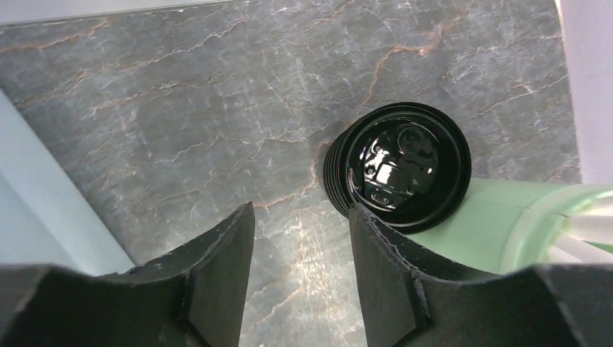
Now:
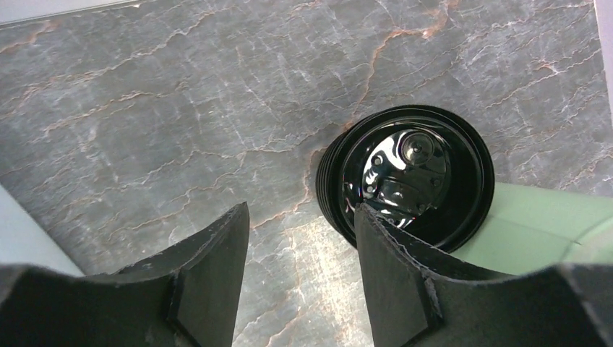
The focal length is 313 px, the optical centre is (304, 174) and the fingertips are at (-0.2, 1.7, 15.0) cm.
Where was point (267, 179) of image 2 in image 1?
[281, 165]
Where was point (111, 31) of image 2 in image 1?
[158, 30]
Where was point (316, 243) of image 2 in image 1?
[320, 224]
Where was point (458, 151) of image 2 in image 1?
[444, 145]
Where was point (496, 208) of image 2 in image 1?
[472, 192]
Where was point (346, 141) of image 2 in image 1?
[350, 134]
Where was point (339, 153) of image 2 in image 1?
[344, 146]
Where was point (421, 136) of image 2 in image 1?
[414, 129]
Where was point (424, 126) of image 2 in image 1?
[417, 122]
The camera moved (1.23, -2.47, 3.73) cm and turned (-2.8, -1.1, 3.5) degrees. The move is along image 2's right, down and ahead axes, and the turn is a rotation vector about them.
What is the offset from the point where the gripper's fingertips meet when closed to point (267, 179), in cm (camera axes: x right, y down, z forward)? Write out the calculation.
Same point in image 1: (281, 165)
Lens distortion: small
Corrected for the turn = (281, 165) rotated by (2.8, 1.1, -3.5) degrees = (286, 151)
Parallax in y = 151 - 179 = -28 px
Pixels from centre = 151 - 174 = -23 px
Depth = (focal length × move down - pixels from centre × move ahead) / parallax = (313 × (-2.47) - (-23) × 3.73) / (-28) = (-773.11 - (-85.79)) / (-28) = -687.32 / (-28) = 24.5 cm
Right of the camera = (x - centre x) × depth / focal length = (267 - 304) × 24.5 / 313 = -2.9 cm
Down from the camera = (y - centre y) × depth / focal length = (179 - 174) × 24.5 / 313 = 0.4 cm
Offset = (right, down, depth) - fingertips = (-2.9, 0.4, 24.5) - (-0.2, 1.7, 15.0) = (-2.7, -1.3, 9.5) cm
Between the fingers? no
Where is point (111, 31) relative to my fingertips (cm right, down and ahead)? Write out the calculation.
Same point in image 1: (158, 30)
Lens distortion: small
Corrected for the turn = (158, 30) rotated by (2.8, 1.1, -3.5) degrees = (153, 22)
Parallax in x = 153 - 111 = 42 px
Pixels from centre = 153 - 304 = -151 px
Depth = (focal length × move right - pixels from centre × move ahead) / parallax = (313 × 1.23 - (-151) × 3.73) / 42 = (384.99 - (-563.23)) / 42 = 948.22 / 42 = 22.6 cm
Right of the camera ≈ -14.1 cm
Down from the camera ≈ -10.5 cm
Offset = (right, down, depth) - fingertips = (-14.1, -10.5, 22.6) - (-0.2, 1.7, 15.0) = (-13.9, -12.2, 7.6) cm
Between the fingers? no
